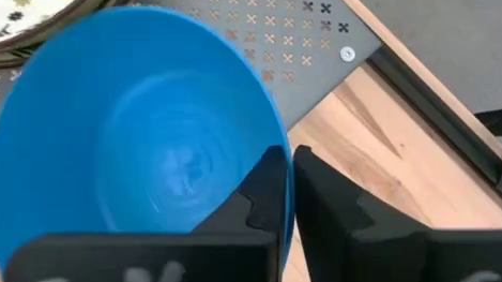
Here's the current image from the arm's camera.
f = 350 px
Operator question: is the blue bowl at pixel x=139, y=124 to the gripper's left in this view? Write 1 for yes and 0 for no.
1
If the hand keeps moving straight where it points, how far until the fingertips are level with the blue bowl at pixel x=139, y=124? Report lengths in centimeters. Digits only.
4.7
